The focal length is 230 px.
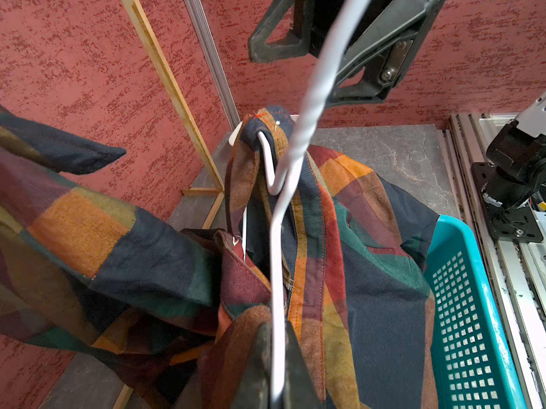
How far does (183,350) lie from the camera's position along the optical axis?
347 mm

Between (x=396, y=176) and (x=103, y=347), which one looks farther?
(x=396, y=176)

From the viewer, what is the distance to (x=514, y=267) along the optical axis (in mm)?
387

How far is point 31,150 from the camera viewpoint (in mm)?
135

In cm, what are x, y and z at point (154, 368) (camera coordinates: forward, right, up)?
(35.8, -18.3, -23.8)

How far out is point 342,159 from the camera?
28.2cm

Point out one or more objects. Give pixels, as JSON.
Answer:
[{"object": "thin wire hanger", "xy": [277, 247]}]

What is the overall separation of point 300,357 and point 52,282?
168mm

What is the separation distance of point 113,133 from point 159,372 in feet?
1.48

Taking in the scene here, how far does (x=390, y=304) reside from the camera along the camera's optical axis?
214 mm

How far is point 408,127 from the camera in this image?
2.249 ft

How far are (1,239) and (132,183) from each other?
1.557ft

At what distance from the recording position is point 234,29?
2.292 ft

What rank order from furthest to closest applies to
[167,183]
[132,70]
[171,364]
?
[167,183], [132,70], [171,364]

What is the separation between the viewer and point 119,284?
134mm

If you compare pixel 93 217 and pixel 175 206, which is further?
pixel 175 206

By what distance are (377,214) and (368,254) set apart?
6.9 cm

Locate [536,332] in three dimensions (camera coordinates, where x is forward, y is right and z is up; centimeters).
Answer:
(33.0, 38.1, -17.4)
